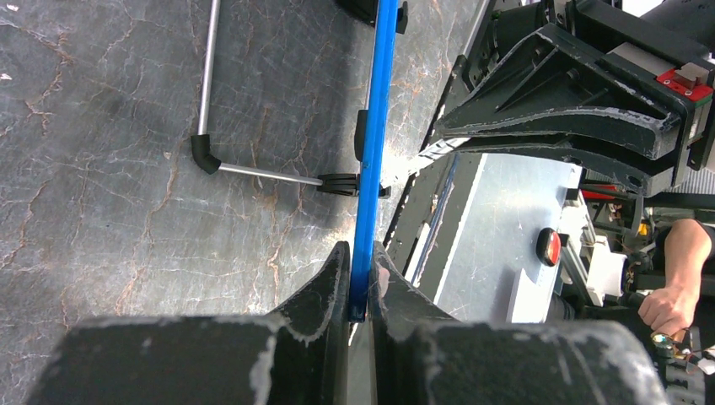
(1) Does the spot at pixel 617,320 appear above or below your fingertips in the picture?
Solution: below
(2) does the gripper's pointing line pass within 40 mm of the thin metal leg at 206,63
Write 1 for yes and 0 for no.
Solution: 0
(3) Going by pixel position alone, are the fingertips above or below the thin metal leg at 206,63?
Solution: below
